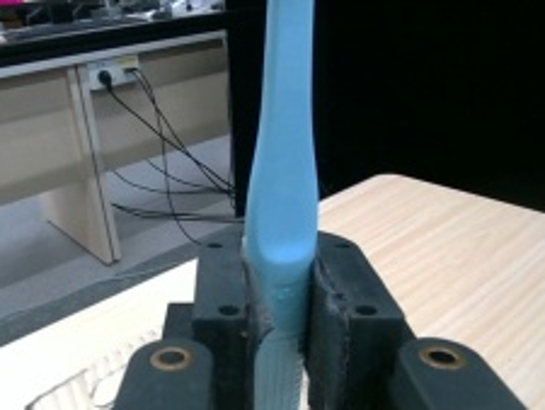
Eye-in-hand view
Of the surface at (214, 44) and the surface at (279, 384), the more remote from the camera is the surface at (214, 44).
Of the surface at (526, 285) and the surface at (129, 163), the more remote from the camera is the surface at (129, 163).
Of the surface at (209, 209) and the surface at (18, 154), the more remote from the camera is the surface at (209, 209).
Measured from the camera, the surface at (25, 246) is 2.12 m away.
